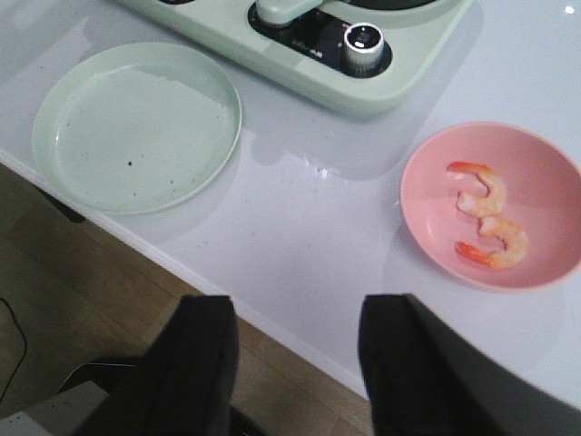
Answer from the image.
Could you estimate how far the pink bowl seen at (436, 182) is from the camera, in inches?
14.4 in
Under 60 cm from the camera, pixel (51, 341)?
nope
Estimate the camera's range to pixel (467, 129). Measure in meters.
0.341 m
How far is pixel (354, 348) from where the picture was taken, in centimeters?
33.5 cm
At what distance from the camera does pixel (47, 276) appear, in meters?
1.160 m
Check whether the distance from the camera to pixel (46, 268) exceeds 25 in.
yep
